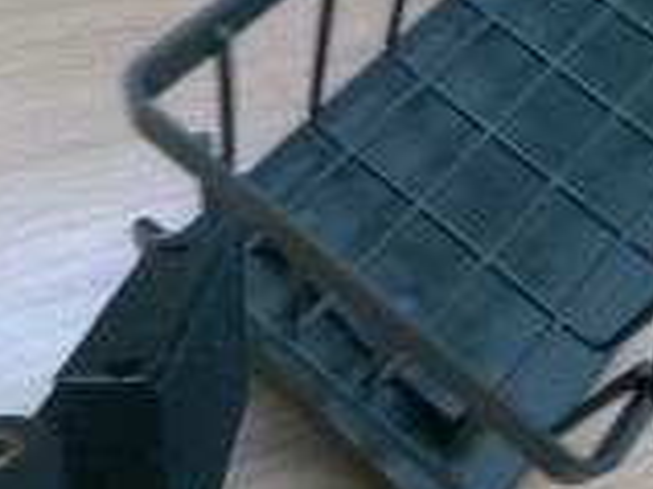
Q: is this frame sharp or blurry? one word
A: Blurry
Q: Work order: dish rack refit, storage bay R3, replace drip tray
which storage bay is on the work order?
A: The work order lists storage bay R3.
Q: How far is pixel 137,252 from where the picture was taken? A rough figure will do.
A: 0.24 metres
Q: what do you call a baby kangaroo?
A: A joey
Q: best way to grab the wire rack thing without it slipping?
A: Grip the thick top rim
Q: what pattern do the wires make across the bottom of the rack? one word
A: Grid
